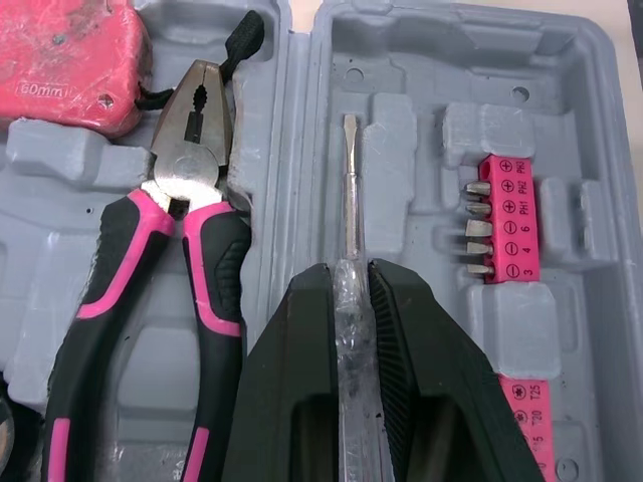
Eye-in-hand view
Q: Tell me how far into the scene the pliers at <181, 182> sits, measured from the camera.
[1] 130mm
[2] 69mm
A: [1]
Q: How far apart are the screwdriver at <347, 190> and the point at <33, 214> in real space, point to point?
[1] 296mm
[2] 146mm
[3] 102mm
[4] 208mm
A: [3]
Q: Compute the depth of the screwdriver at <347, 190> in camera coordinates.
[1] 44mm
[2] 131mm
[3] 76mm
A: [2]
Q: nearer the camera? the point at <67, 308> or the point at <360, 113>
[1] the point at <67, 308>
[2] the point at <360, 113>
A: [1]
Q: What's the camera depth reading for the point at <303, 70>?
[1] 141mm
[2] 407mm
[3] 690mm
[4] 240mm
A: [1]
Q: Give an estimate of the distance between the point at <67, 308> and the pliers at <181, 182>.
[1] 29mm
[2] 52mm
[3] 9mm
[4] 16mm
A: [2]
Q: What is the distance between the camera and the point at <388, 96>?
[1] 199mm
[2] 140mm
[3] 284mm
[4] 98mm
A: [2]
